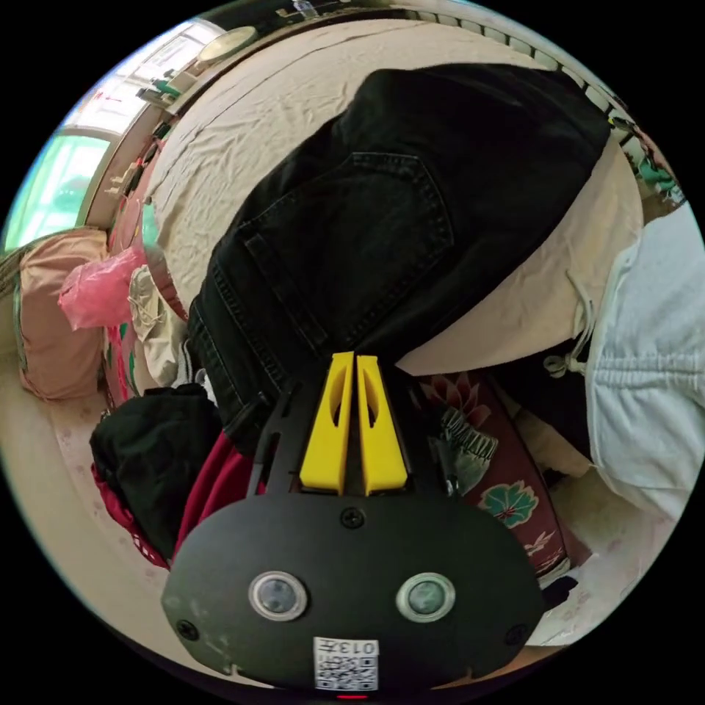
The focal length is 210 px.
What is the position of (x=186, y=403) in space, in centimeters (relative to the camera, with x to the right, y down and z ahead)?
(-21.3, 5.8, 20.7)

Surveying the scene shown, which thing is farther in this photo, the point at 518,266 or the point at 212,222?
the point at 212,222

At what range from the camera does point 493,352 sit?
197 mm

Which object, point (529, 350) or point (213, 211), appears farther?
point (213, 211)

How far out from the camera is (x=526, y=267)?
0.165m

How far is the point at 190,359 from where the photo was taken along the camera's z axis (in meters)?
0.355

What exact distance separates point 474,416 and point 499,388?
68mm

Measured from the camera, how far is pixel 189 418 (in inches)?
7.86

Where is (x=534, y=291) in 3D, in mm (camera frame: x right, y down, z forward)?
(201, -73, 169)

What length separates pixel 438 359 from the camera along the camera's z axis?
0.694ft

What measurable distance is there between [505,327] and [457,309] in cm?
7.7

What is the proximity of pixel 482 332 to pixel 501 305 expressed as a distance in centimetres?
3.6

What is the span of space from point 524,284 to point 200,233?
0.492 m

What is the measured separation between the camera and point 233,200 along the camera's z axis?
0.240 metres

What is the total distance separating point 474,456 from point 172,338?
2.092 ft

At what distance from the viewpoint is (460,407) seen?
11.46 inches

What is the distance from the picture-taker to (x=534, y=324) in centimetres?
17.6

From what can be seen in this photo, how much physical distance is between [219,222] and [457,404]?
0.483 m

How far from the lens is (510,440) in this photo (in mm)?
293

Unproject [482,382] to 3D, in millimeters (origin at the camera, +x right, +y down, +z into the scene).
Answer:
(208, 39, 295)

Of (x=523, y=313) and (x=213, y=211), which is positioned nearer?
(x=523, y=313)
